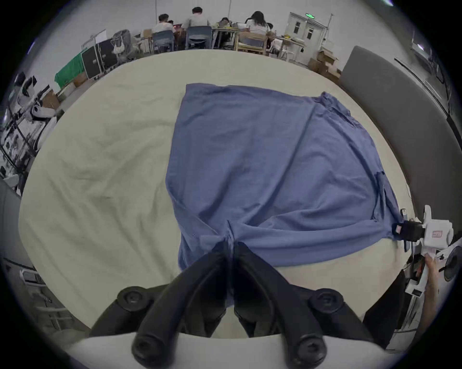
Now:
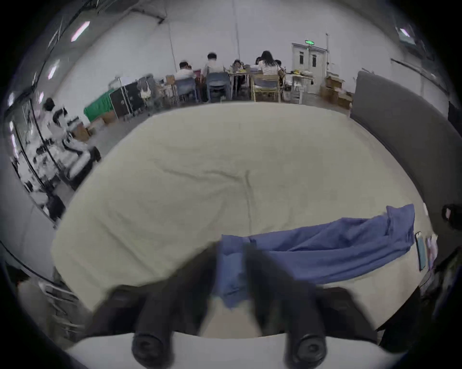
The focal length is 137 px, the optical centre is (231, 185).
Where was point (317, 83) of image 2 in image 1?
[308, 54]
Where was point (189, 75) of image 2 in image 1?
[167, 28]
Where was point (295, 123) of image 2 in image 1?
[274, 69]
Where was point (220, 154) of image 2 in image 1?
[177, 81]
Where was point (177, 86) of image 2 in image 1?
[154, 40]
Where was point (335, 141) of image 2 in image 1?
[317, 92]
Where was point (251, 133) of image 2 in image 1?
[220, 68]
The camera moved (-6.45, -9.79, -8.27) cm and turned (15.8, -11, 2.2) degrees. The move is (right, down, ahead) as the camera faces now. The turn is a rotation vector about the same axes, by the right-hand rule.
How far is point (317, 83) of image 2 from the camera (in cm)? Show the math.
In image 1: (308, 54)
Lens distortion: too large to triangulate
Estimated depth ≈ 401.0 cm
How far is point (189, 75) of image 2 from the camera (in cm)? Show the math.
In image 1: (167, 28)
Lens distortion: too large to triangulate
Estimated depth ≈ 228.6 cm
